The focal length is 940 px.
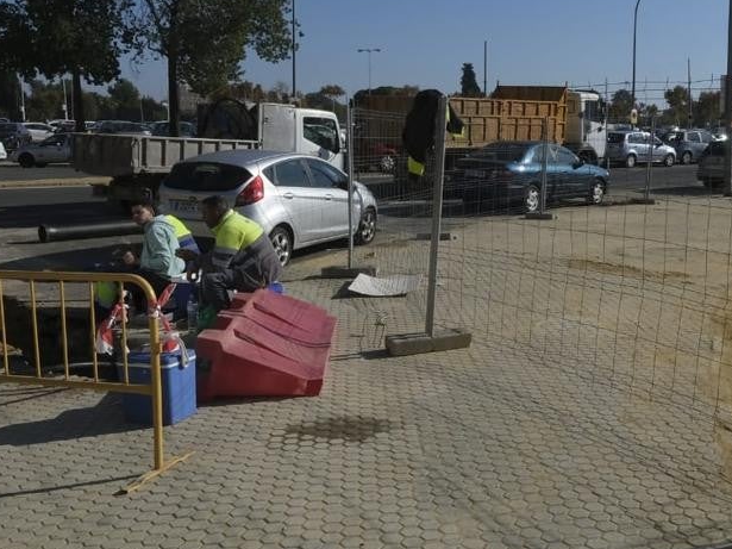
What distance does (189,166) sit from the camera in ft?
41.7

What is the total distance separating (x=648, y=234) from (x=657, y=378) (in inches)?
398

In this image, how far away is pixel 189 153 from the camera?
56.7 ft

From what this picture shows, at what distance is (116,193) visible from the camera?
57.7ft

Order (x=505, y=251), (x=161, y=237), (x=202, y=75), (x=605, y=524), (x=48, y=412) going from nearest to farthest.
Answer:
(x=605, y=524), (x=48, y=412), (x=161, y=237), (x=505, y=251), (x=202, y=75)

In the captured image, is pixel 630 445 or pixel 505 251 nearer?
pixel 630 445

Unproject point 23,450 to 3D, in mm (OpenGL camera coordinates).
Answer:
(-2008, -1042, -5871)

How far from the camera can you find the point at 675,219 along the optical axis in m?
19.3

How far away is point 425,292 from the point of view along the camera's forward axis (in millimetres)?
10953

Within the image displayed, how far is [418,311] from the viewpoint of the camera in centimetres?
981

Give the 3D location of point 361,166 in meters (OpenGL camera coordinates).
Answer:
(-0.06, 1.70, -14.86)

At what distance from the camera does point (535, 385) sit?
700 centimetres

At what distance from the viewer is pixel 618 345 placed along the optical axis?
8.25 m

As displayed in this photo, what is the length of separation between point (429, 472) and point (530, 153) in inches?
607

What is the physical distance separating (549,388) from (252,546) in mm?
3115

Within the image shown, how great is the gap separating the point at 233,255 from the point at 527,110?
19.1 m

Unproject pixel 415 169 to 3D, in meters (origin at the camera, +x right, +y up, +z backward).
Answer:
(0.46, 0.95, -8.51)

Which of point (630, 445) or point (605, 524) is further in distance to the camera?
point (630, 445)

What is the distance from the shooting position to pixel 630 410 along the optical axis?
6336 mm

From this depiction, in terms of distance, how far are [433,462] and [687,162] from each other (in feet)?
144

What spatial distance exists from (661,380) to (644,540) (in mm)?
2974

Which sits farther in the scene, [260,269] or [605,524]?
[260,269]

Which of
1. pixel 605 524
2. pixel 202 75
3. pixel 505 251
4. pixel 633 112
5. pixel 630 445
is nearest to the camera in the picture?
pixel 605 524
